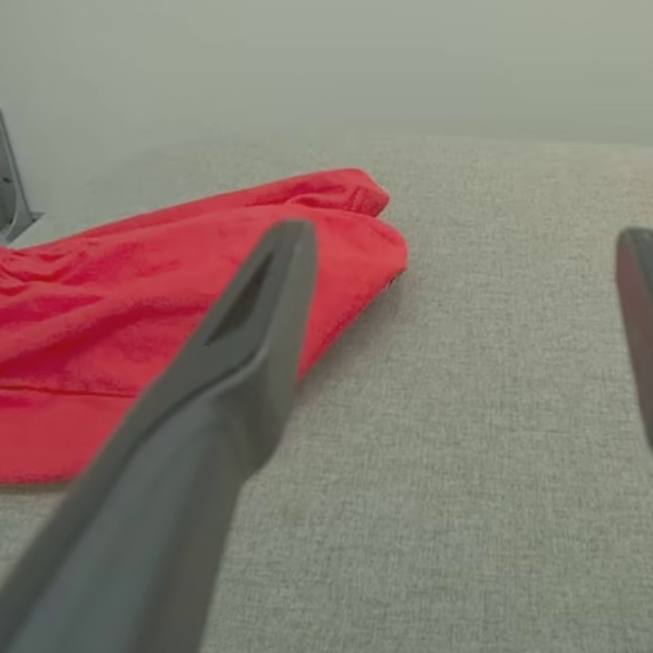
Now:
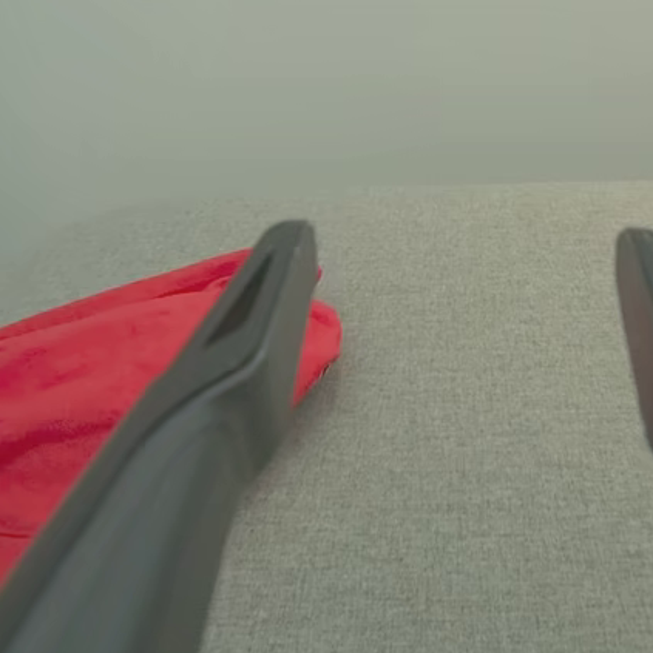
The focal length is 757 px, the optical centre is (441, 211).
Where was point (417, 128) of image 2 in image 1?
[467, 92]
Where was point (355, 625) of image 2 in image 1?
[416, 493]
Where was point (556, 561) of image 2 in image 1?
[598, 455]
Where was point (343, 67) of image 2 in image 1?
[400, 27]
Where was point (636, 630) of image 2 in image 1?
out of view
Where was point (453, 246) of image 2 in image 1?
[507, 190]
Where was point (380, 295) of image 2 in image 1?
[439, 227]
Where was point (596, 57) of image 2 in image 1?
[648, 33]
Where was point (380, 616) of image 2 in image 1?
[438, 487]
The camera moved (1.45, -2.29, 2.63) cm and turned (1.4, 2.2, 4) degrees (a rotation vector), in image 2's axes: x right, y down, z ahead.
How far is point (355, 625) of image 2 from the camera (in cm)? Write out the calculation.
In image 1: (416, 493)
Lens distortion: small
With the camera's turn undone = (416, 493) rotated by (-1.4, -2.2, -4) degrees = (407, 517)
Shift in y = 517 - 625 = -108 px
Pixels from centre = 517 - 211 = 306 px
Depth = (focal length × move down - pixels from centre × move ahead) / shift = (757 × (-2.29) - 306 × 2.63) / (-108) = (-1733.53 - 804.78) / (-108) = -2538.31 / (-108) = 23.5 cm
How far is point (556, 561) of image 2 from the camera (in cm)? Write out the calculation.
In image 1: (598, 455)
Lens distortion: small
With the camera's turn undone = (598, 455) rotated by (-1.4, -2.2, -4) degrees = (586, 463)
Shift in y = 463 - 561 = -98 px
Pixels from centre = 463 - 211 = 252 px
Depth = (focal length × move down - pixels from centre × move ahead) / shift = (757 × (-2.29) - 252 × 2.63) / (-98) = (-1733.53 - 662.76) / (-98) = -2396.29 / (-98) = 24.5 cm
